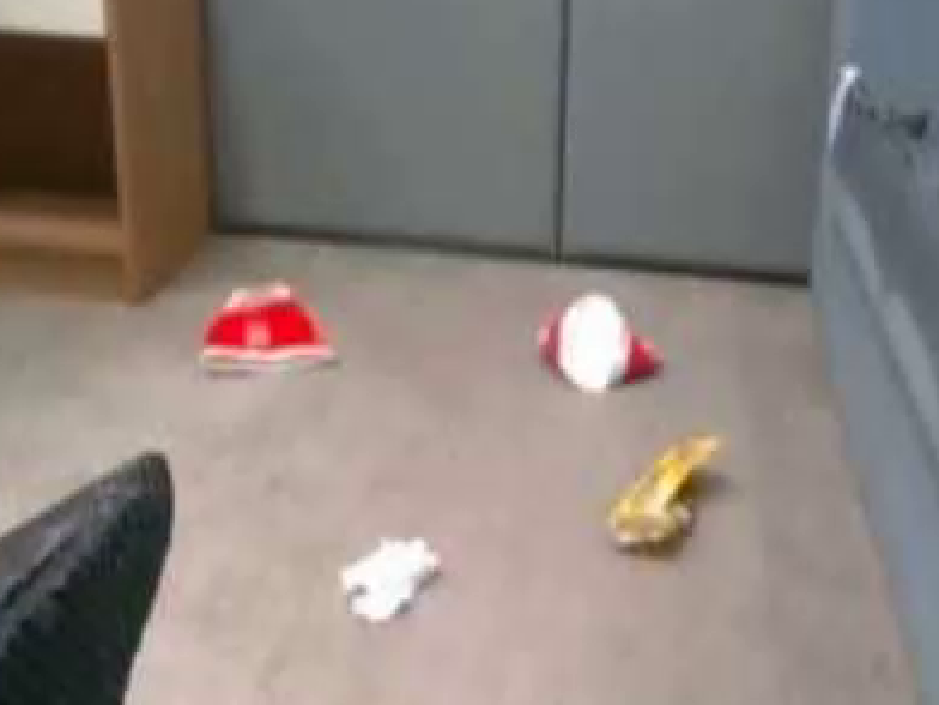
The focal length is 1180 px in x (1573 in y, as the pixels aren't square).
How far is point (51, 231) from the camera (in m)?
1.634
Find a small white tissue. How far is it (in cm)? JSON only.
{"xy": [382, 583], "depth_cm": 105.3}
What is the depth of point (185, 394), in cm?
137.7
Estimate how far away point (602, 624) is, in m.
1.027
